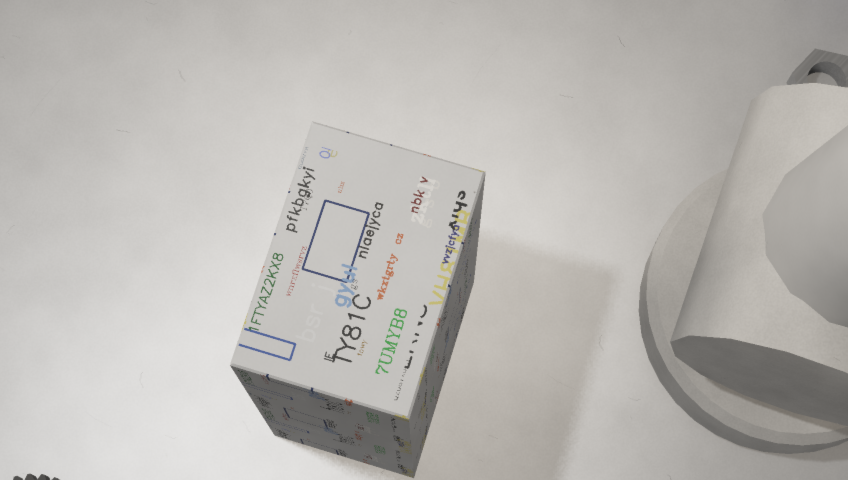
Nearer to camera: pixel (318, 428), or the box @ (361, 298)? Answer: Closer: the box @ (361, 298)
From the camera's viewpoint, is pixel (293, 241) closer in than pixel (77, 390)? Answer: yes
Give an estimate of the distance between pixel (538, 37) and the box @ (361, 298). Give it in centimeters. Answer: Close to 23.7 cm.
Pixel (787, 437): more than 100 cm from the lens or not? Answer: no
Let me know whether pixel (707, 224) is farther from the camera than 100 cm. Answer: no
